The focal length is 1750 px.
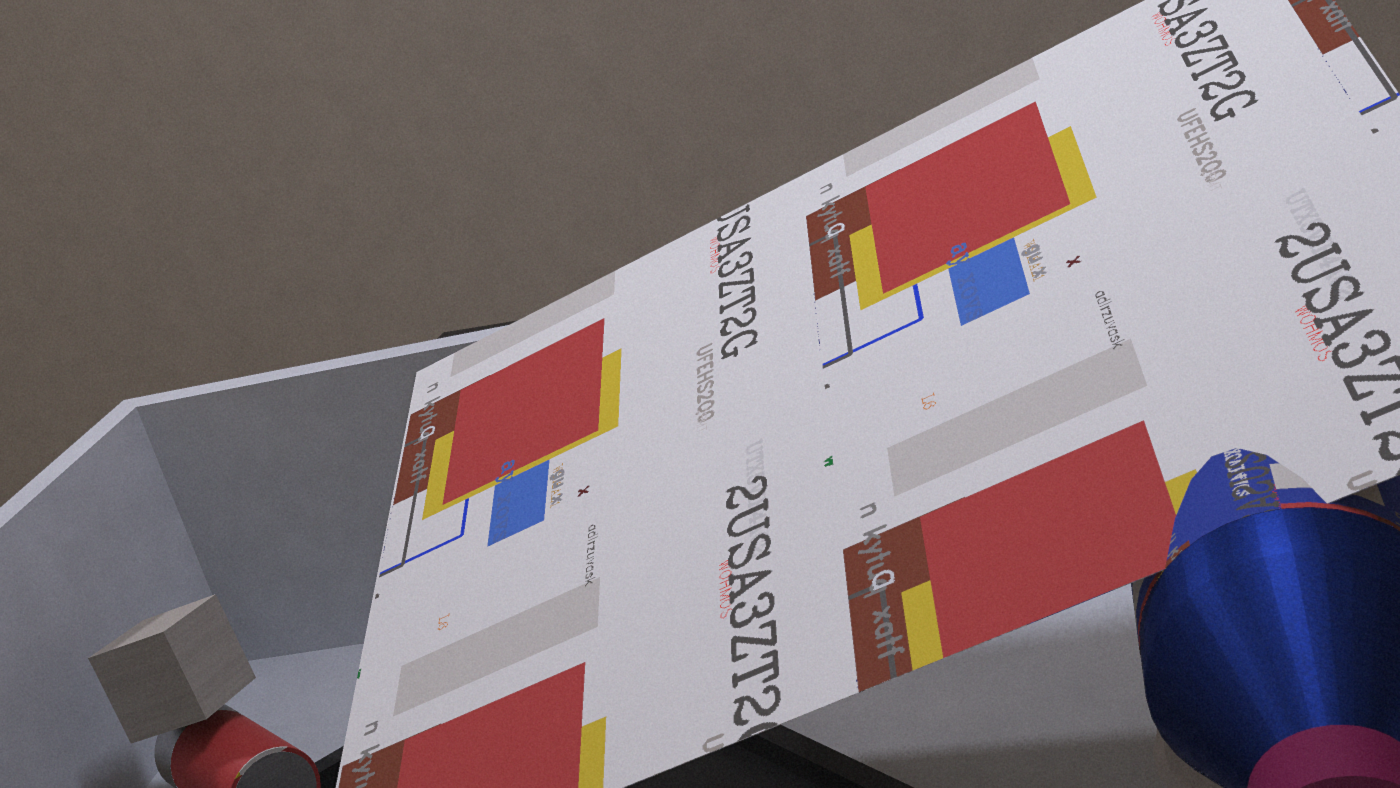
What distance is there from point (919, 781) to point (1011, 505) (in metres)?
0.171

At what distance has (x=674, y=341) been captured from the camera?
1.647ft

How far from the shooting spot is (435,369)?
56.9cm

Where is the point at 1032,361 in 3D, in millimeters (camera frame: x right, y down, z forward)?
(78, -8, 410)

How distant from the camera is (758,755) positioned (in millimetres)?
553

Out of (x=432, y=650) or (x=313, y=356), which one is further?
(x=313, y=356)

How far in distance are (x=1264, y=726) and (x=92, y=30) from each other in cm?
323.7

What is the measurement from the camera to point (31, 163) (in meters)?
3.375

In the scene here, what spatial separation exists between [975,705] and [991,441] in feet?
0.588

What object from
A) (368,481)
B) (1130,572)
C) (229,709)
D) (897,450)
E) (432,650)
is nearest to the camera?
(1130,572)

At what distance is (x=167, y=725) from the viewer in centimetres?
58.5

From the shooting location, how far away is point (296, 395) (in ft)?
2.185

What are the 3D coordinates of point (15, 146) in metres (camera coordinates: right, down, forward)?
(-1.319, -0.477, 3.369)

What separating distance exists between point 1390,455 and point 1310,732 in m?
0.062

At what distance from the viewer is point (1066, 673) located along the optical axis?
1.825 ft

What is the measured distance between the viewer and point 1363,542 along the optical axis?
0.323m

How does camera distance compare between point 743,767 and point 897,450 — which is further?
point 743,767
